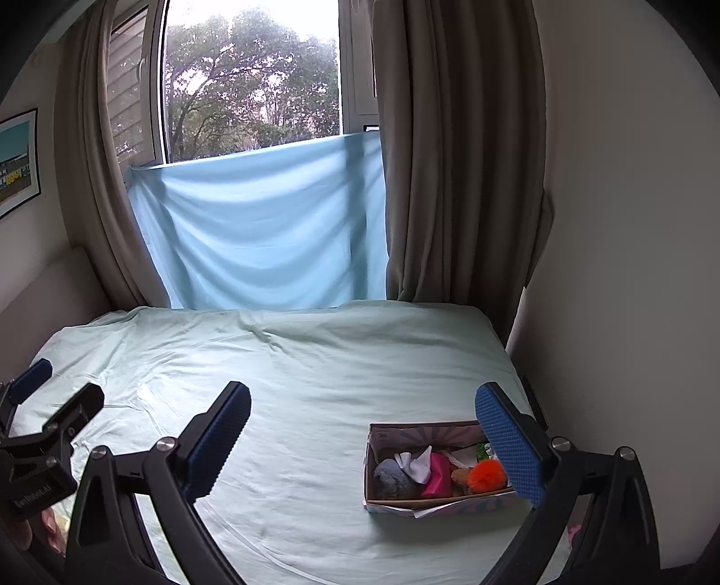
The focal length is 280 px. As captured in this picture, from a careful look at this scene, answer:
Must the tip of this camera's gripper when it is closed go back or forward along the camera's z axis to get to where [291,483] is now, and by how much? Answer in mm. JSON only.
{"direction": "forward", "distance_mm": 375}

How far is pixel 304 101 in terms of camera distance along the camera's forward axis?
828mm

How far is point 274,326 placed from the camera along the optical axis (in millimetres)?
898

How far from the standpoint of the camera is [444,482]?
1.426ft

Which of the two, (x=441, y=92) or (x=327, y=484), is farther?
(x=441, y=92)

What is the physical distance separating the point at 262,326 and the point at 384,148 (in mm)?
705

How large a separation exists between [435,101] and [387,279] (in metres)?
0.640

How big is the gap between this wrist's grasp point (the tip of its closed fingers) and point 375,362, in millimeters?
671

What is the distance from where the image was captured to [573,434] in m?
0.557

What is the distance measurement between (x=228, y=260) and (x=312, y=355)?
0.670 m

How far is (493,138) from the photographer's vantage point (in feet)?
2.285

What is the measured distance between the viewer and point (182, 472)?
0.061 meters

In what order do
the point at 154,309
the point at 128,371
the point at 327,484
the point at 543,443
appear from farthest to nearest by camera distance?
the point at 154,309
the point at 128,371
the point at 327,484
the point at 543,443

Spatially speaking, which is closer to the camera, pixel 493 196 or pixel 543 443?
pixel 543 443

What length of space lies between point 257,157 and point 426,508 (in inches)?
46.94

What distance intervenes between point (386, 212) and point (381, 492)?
0.781m

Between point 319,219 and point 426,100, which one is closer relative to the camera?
point 426,100

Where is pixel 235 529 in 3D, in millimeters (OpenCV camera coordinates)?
(-262, 464, 397)

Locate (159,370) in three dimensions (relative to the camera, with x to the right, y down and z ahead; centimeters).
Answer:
(-70.5, 21.6, 76.8)

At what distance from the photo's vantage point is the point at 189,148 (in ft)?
2.940

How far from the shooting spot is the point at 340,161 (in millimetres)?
929

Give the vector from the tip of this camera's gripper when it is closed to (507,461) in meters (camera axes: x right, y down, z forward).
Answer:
(0.054, 0.021, -0.048)

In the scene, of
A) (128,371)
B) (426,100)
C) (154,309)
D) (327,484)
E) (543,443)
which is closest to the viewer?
(543,443)

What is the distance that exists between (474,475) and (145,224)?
159.1 centimetres

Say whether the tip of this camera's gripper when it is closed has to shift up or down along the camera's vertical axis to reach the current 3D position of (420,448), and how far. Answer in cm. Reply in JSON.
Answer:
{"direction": "down", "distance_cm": 27.5}

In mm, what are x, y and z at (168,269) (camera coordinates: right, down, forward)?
(-1001, -202, 1181)

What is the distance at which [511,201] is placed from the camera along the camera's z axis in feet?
2.596
